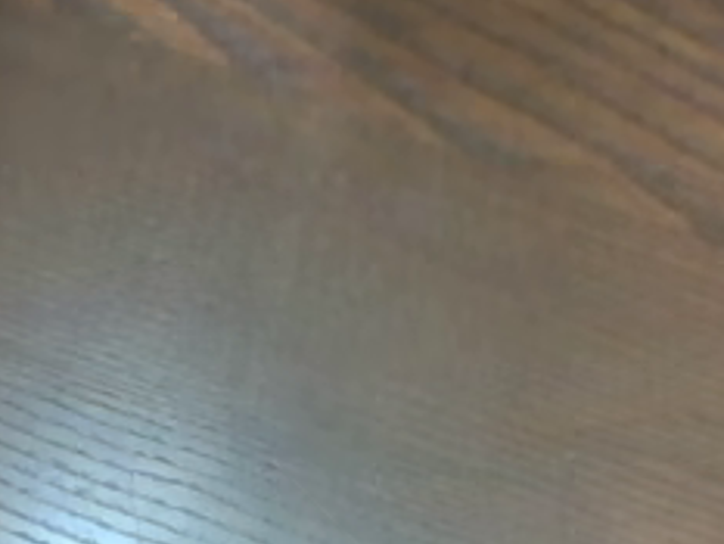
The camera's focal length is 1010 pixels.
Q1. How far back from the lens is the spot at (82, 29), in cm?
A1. 32.6

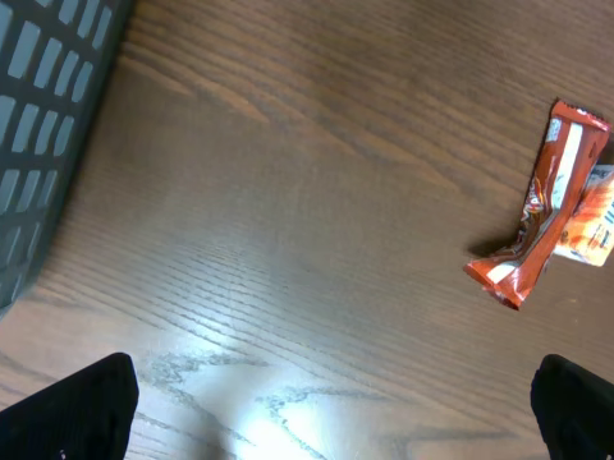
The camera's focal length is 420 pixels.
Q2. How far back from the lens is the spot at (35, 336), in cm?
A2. 33.8

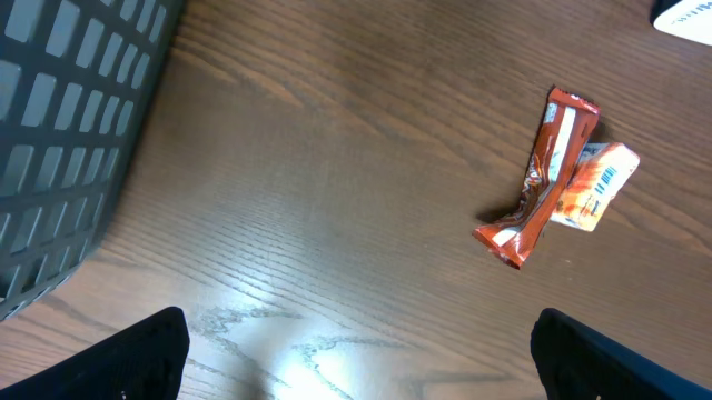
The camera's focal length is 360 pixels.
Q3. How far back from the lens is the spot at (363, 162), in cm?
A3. 33.2

